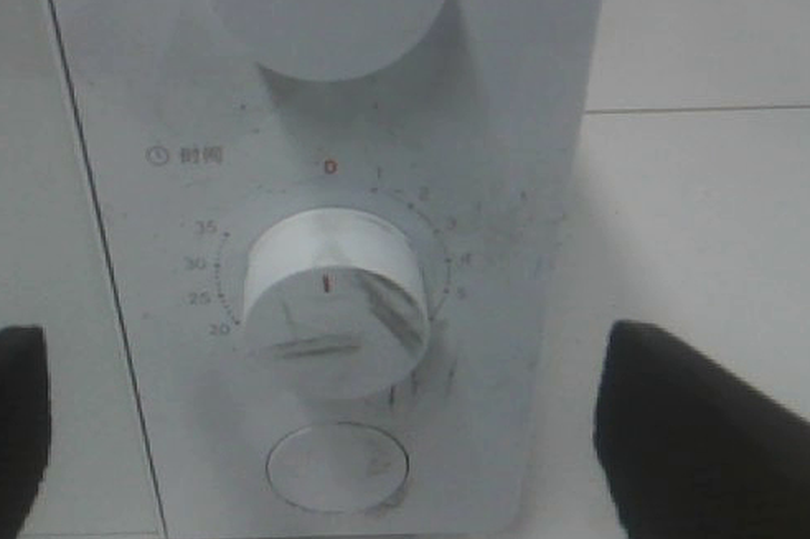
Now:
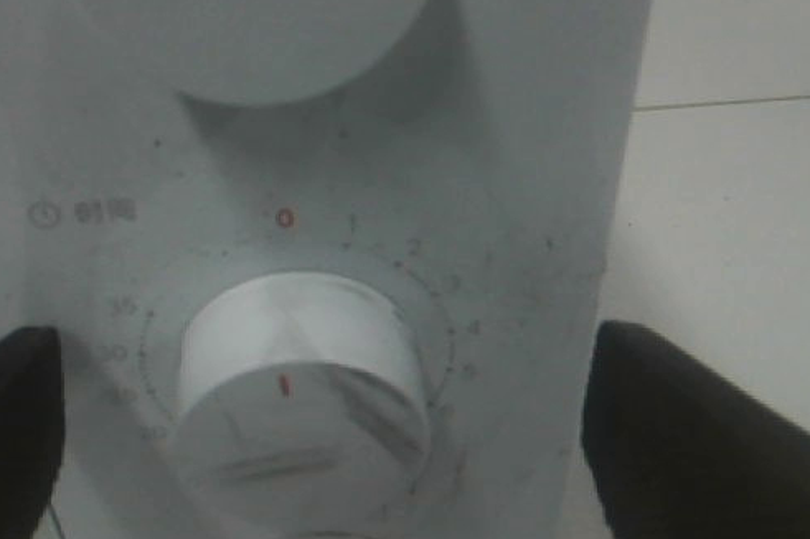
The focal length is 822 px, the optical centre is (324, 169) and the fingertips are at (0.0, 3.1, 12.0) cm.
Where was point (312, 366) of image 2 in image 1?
[347, 270]
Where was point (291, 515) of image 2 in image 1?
[323, 387]
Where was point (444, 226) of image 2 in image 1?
[446, 179]
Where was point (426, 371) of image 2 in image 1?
[428, 290]
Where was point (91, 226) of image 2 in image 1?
[190, 166]
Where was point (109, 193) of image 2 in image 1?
[205, 142]
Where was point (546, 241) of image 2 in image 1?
[521, 194]
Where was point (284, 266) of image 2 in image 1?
[327, 202]
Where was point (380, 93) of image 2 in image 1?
[403, 78]
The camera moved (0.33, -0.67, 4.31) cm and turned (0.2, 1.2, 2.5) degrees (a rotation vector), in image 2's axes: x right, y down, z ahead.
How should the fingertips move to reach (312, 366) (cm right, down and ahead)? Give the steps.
Same point in image 1: (347, 270)
Lens distortion: small
Without the rotation = (347, 270) rotated by (-0.2, -1.2, -2.5) degrees = (334, 272)
Disparity in y = 272 − 366 = -94 px
Pixels from centre = 272 − 169 = 103 px
Depth = (focal length × move down − pixels from centre × move ahead) / disparity = (822 × (-0.67) − 103 × 4.31) / (-94) = (-550.74 − 443.93) / (-94) = -994.67 / (-94) = 10.6 cm
Right of the camera = (x − centre x) × depth / focal length = (312 − 324) × 10.6 / 822 = -0.2 cm
Down from the camera = (y − centre y) × depth / focal length = (366 − 169) × 10.6 / 822 = 2.5 cm
Offset = (right, down, depth) − fingertips = (-0.2, 2.5, 10.6) − (0.0, 3.1, 12.0) = (-0.2, -0.6, -1.4) cm
If I closed now, would that point be between the fingertips? maybe
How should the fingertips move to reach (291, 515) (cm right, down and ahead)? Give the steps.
Same point in image 1: (323, 387)
Lens distortion: small
Without the rotation = (323, 387) rotated by (-0.2, -1.2, -2.5) degrees = (315, 390)
Disparity in y = 390 − 515 = -125 px
Pixels from centre = 390 − 169 = 221 px
Depth = (focal length × move down − pixels from centre × move ahead) / disparity = (822 × (-0.67) − 221 × 4.31) / (-125) = (-550.74 − 952.51) / (-125) = -1503.25 / (-125) = 12.0 cm
Right of the camera = (x − centre x) × depth / focal length = (291 − 324) × 12.0 / 822 = -0.5 cm
Down from the camera = (y − centre y) × depth / focal length = (515 − 169) × 12.0 / 822 = 5.1 cm
Offset = (right, down, depth) − fingertips = (-0.5, 5.1, 12.0) − (0.0, 3.1, 12.0) = (-0.5, 2.0, 0.0) cm
If I closed now, would that point be between the fingertips? maybe
